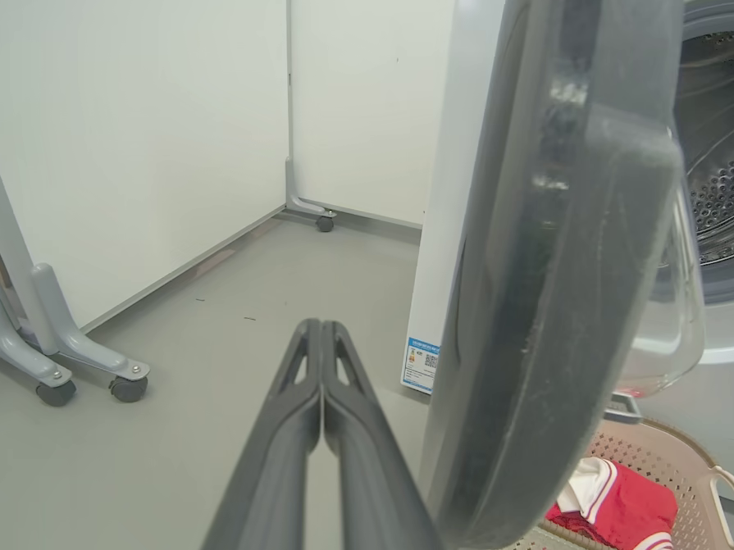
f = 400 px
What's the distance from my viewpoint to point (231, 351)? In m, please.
about 0.731 meters
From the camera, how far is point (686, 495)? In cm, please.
about 45.8 centimeters
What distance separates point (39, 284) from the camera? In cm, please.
about 58.0 centimeters
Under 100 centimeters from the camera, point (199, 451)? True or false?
true
